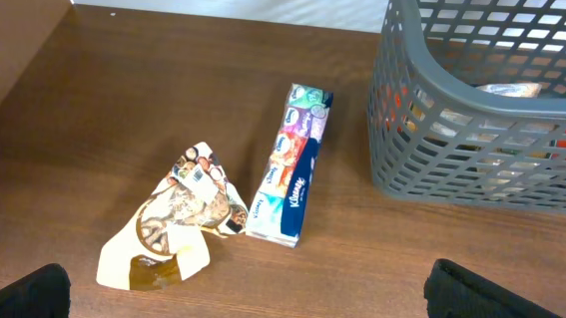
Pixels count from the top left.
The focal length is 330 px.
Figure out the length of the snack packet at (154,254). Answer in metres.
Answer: 0.193 metres.
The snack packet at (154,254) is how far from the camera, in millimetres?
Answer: 425 millimetres.
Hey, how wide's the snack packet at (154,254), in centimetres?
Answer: 11.7 centimetres.
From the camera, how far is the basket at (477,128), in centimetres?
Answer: 29.4 centimetres.
